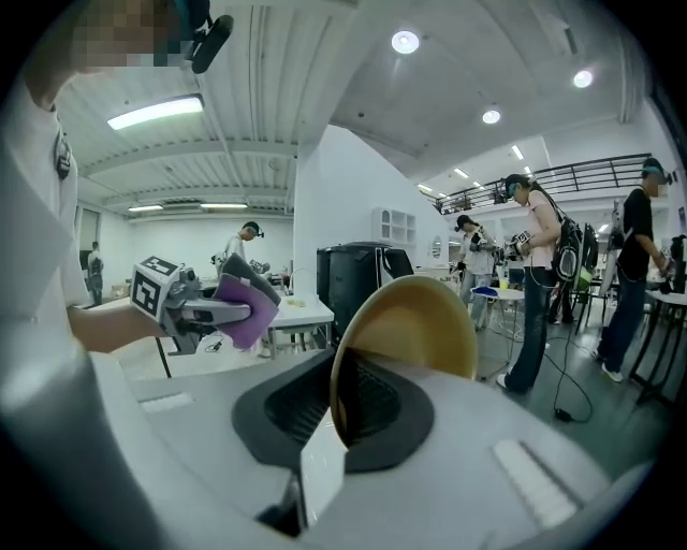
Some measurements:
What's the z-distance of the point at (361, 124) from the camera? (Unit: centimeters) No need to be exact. Approx. 435cm
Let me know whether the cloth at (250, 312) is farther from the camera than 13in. No
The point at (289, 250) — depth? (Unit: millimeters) Approx. 4552mm
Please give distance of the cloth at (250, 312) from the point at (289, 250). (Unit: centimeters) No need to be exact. Approx. 455cm
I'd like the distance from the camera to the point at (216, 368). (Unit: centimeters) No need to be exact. Approx. 138cm
